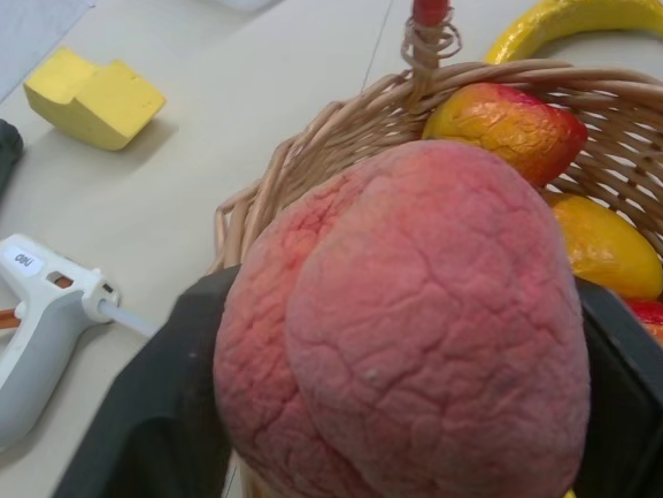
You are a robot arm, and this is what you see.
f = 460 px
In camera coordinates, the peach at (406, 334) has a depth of 2.1 inches.
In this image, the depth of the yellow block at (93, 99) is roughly 12.4 inches.
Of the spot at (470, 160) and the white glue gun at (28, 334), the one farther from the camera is the white glue gun at (28, 334).
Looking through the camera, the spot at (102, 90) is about 12.5 inches away.
